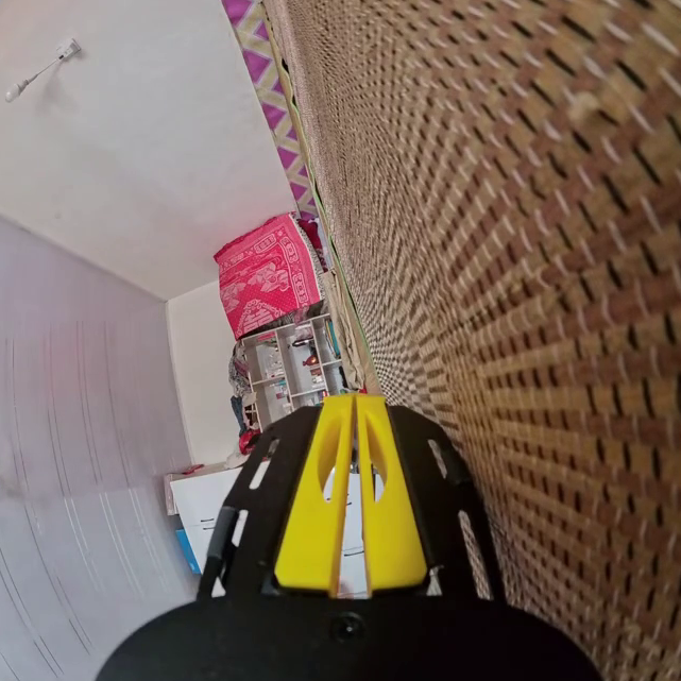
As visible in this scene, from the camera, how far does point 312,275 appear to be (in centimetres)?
293.2

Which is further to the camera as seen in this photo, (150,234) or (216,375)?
(216,375)

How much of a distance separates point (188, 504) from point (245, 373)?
1595 mm

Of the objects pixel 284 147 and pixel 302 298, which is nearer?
pixel 284 147

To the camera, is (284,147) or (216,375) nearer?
(284,147)

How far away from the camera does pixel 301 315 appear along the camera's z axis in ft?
10.289

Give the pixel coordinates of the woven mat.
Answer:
(609, 304)

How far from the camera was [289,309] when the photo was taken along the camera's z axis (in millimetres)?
3002

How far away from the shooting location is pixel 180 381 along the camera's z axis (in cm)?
374.2

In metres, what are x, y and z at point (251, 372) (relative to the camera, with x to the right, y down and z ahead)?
(-1.025, 0.342, 3.359)

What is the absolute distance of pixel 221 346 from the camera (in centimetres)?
370.1

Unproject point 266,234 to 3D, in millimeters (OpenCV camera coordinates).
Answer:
(-779, -1128, 3083)

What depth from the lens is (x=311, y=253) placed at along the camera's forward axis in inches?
115.73

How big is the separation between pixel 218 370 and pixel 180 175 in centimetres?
233.5

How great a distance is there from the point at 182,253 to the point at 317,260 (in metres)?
1.525

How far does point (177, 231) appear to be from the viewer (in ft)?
8.885

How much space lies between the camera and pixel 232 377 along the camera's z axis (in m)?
3.397

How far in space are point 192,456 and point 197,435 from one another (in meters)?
0.304

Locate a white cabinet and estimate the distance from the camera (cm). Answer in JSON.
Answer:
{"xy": [200, 506], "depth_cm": 268.4}
